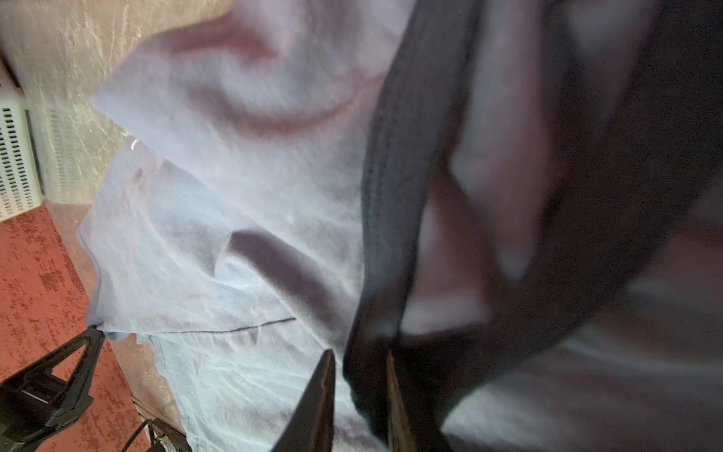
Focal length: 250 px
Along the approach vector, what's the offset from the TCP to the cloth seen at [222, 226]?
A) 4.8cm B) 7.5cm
A
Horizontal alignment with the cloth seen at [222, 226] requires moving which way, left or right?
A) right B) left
B
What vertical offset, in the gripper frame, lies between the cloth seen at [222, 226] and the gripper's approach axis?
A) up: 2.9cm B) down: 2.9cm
A
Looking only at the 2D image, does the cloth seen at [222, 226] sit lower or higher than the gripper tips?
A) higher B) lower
A
